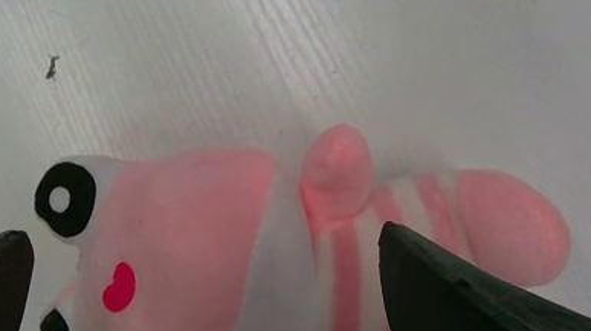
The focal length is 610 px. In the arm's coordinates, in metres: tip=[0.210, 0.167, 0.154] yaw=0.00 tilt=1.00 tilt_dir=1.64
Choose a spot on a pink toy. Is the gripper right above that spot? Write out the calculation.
Pink toy: at (226, 289)
Going straight down, the gripper lands at: (225, 239)
Gap right in the image ~ 0.000 m
Gap up in the image ~ -0.015 m
Image right, in the arm's axes = (cos(yaw), sin(yaw)) = (cos(0.00), sin(0.00)) = (1.000, 0.000)
Image up, in the arm's axes = (-sin(yaw), cos(yaw)) = (0.000, 1.000)
Move = gap right * image right + gap up * image up = 0.000 * (1.000, 0.000) + (-0.015) * (0.000, 1.000) = (0.000, -0.015) m
New position = tip + move = (0.210, 0.167) + (0.000, -0.015) = (0.210, 0.152) m
Length of the move = sqrt(0.000**2 + (-0.015)**2) = 0.015 m
Lined up (within 0.02 m)? 0.015 < 0.02, so yes
